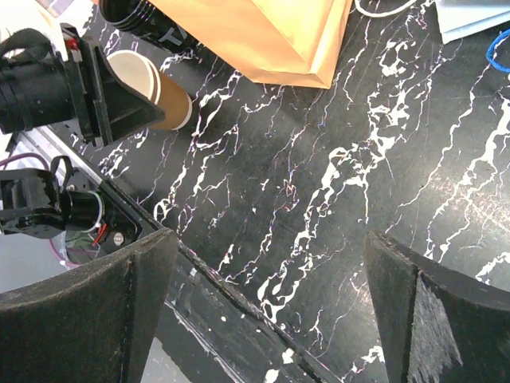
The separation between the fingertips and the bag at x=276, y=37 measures 21.9 cm.
